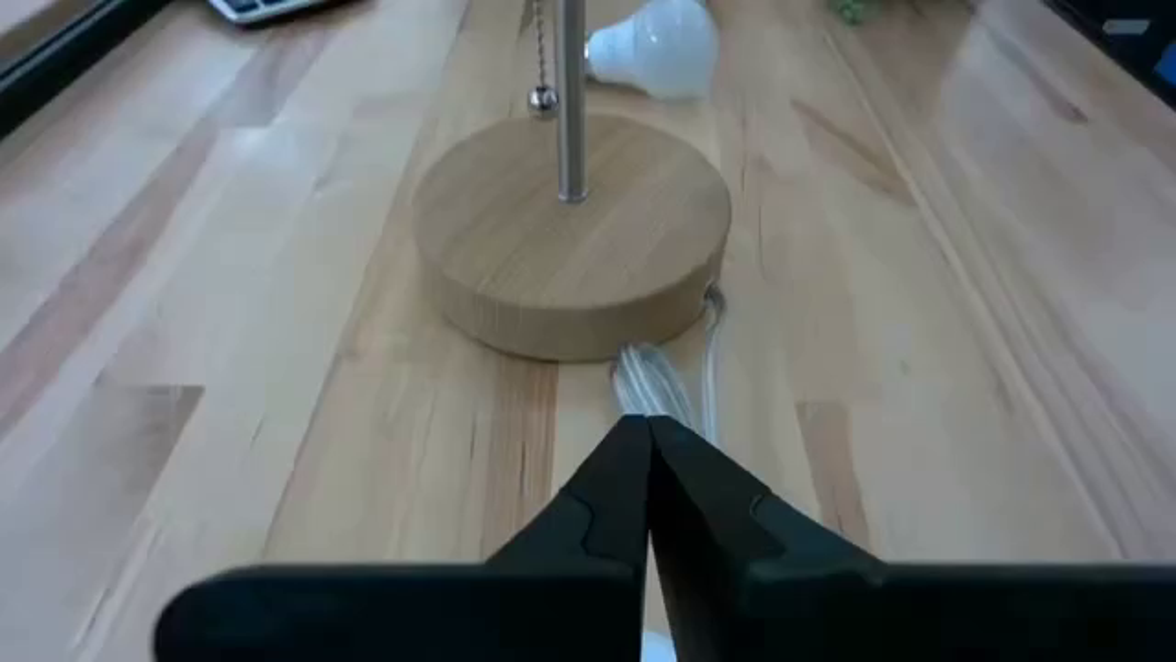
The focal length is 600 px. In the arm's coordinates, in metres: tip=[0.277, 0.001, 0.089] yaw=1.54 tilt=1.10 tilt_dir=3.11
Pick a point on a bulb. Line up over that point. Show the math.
Bulb: pixel (655, 52)
Going straight down, the gripper lands at: (624, 616)
Gap right in the picture: about 0.026 m
Gap up in the picture: about 0.311 m
Picture right, in the arm's axes = (cos(yaw), sin(yaw)) = (cos(1.54), sin(1.54)) = (0.031, 1.000)
Picture up, in the arm's axes = (-sin(yaw), cos(yaw)) = (-1.000, 0.031)
Move = gap right * picture right + gap up * picture up = 0.026 * (0.031, 1.000) + 0.311 * (-1.000, 0.031) = (-0.310, 0.036) m
New position = tip + move = (0.277, 0.001) + (-0.310, 0.036) = (-0.033, 0.037) m
Distance to move = sqrt((-0.310)^2 + 0.036^2) = 0.312 m
Already lined up (within 0.02 m)? 0.312 >= 0.02, so no
